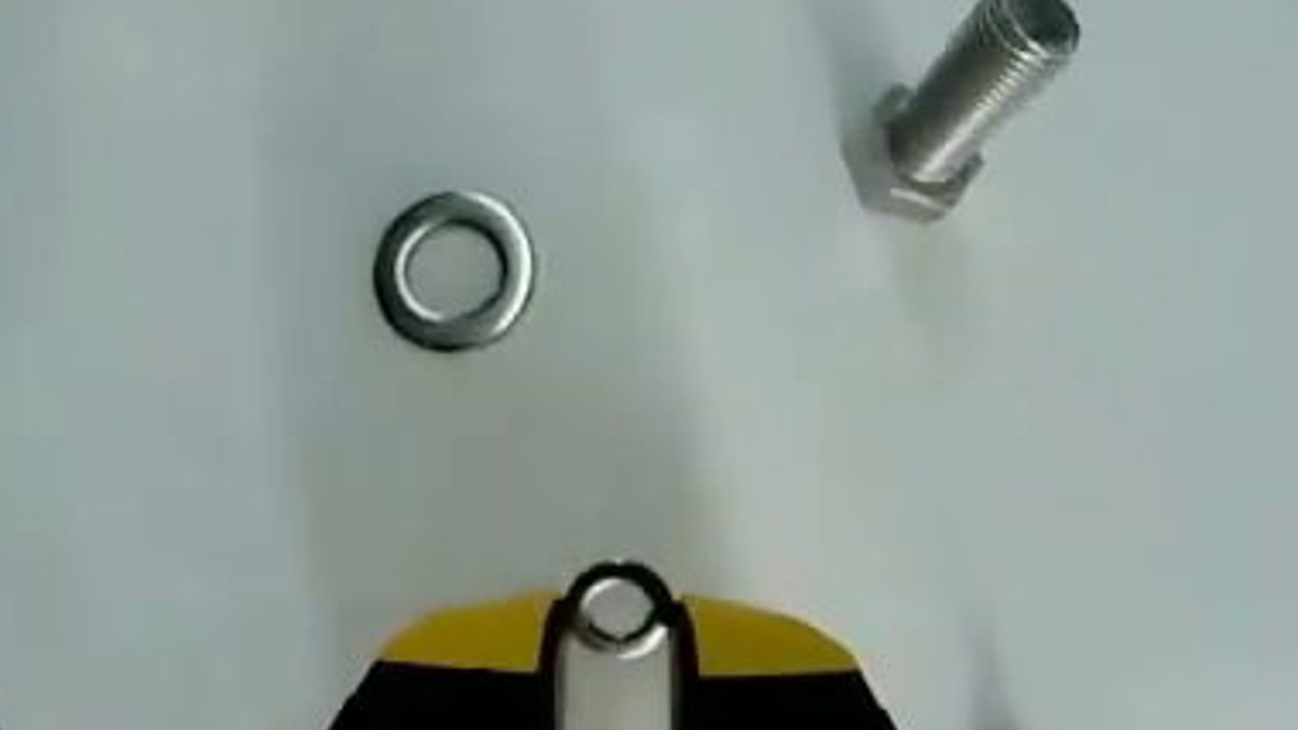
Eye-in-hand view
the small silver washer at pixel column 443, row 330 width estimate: 3.6 centimetres
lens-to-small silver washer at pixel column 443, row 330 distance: 15.5 centimetres
